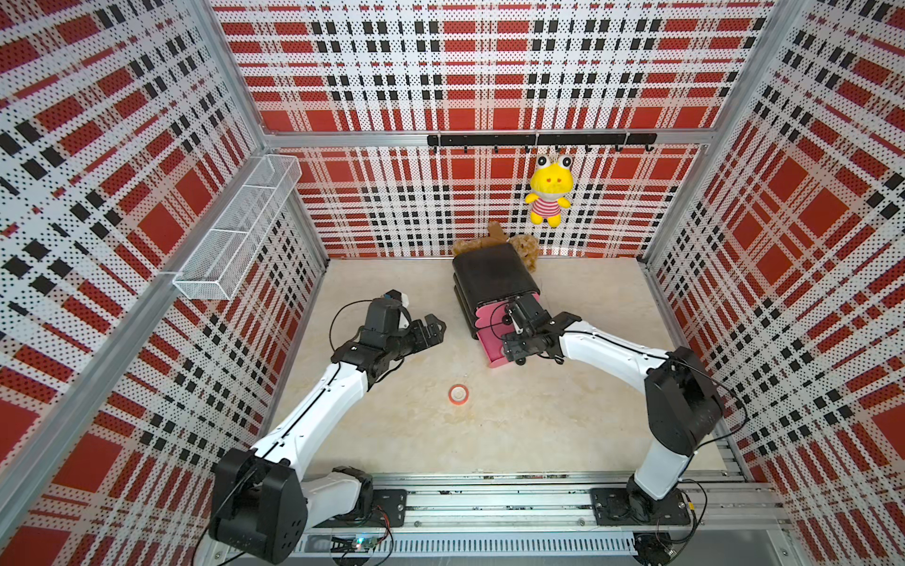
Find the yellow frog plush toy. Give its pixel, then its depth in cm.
(551, 180), 93.5 cm
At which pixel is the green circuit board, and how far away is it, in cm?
(337, 544), 73.8 cm
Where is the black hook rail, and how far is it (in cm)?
(617, 139), 90.8 cm
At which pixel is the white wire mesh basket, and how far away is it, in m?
(215, 270), 0.697 m
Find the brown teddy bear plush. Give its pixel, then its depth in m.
(527, 246), 1.154 m
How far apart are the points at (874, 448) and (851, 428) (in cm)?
4.0
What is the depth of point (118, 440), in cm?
55.3
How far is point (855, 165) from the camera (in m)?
0.603
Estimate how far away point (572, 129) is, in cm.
92.1
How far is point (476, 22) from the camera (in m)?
0.735
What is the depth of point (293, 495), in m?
0.412
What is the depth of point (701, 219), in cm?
100.9
